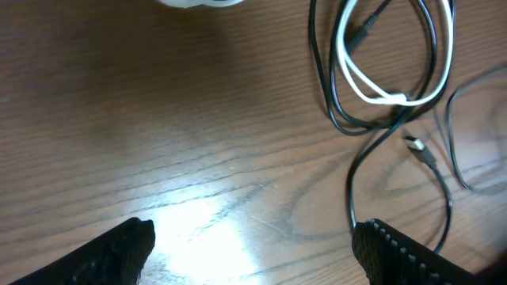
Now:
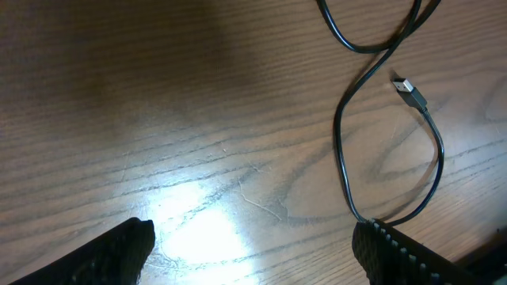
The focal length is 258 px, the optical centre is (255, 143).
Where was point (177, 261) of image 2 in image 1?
[184, 278]
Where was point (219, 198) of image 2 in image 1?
[225, 215]
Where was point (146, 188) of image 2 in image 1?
[156, 206]
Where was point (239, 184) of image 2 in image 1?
[245, 201]
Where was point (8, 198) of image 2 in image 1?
[25, 215]
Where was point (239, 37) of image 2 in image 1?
[246, 61]
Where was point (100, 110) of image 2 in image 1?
[113, 131]
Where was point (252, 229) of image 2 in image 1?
[257, 246]
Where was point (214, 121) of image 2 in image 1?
[221, 141]
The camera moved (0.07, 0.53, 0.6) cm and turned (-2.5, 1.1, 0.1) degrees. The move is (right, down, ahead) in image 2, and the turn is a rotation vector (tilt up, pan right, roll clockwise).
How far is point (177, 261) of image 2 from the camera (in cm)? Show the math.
In image 1: (184, 278)
Lens distortion: small
Without the rotation = (184, 278) rotated by (2.5, -1.1, -0.1) degrees = (180, 265)
Shift in y = 265 - 261 = 4 px, too small to triangulate
Estimated depth ≈ 18.4 cm
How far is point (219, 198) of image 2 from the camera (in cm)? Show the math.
In image 1: (225, 215)
Lens distortion: small
Without the rotation = (225, 215) rotated by (2.5, -1.1, -0.1) degrees = (220, 203)
Shift in y = 203 - 198 = 5 px, too small to triangulate
Estimated depth ≈ 18.6 cm
